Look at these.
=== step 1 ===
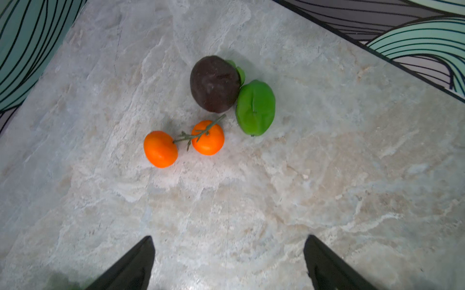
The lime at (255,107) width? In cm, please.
4.6 centimetres.
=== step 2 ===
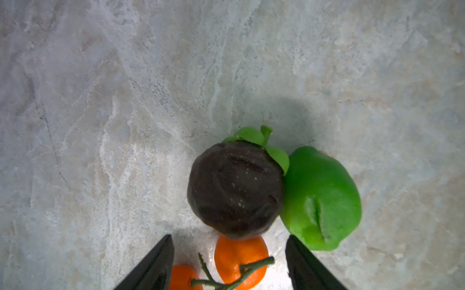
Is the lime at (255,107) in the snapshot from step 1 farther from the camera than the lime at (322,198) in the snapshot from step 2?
Yep.
